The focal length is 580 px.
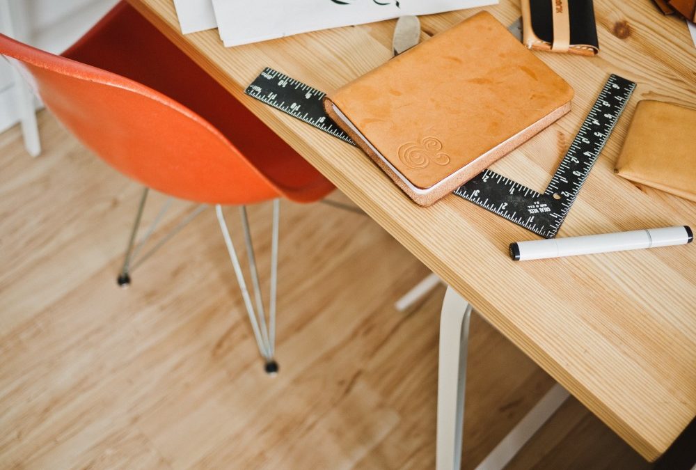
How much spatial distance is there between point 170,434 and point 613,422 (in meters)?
0.95

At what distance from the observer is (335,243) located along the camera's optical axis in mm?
1512

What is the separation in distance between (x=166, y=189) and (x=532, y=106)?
0.59m

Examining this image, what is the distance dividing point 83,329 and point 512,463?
3.31ft

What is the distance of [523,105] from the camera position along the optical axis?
739 mm

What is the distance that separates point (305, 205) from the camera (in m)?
1.57

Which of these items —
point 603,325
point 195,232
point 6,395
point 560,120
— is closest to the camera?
point 603,325

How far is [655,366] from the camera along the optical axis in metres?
0.62

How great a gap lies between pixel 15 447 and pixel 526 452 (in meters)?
1.08

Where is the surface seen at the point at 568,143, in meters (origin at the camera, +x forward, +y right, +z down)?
(0.76, 0.29, -0.12)

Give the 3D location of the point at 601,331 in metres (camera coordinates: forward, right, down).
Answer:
(0.64, 0.28, 0.11)

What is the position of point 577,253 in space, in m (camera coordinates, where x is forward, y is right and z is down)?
(0.68, 0.27, 0.02)

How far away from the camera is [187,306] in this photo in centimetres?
140

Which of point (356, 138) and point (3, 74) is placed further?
point (3, 74)

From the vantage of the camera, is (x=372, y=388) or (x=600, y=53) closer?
(x=600, y=53)

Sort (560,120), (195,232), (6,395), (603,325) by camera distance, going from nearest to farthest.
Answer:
1. (603,325)
2. (560,120)
3. (6,395)
4. (195,232)

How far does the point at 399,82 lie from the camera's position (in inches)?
29.0

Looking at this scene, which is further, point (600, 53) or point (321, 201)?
point (321, 201)

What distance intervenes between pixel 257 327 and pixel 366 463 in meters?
0.38

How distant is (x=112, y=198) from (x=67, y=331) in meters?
0.37

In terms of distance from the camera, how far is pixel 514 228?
0.70 metres

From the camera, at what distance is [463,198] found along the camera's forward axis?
72 centimetres

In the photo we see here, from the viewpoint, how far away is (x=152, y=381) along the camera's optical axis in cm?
131
